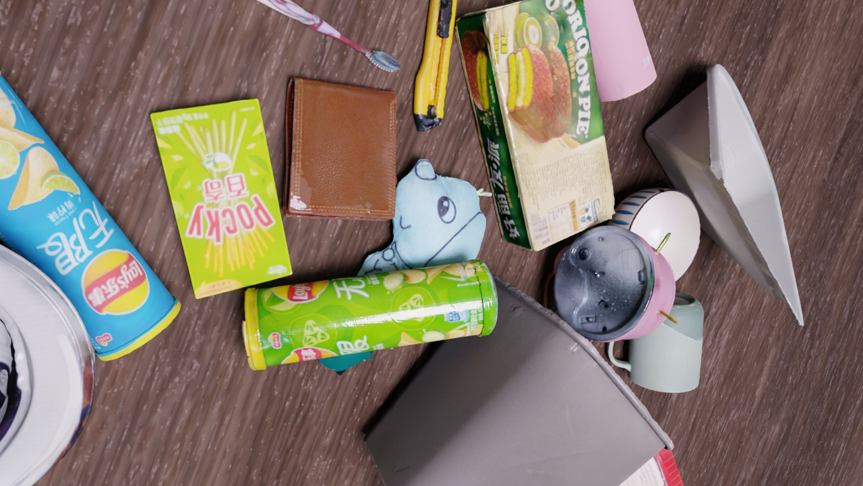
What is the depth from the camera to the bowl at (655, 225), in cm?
72.1
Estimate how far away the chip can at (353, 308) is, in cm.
55.1
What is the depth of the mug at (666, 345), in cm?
76.2
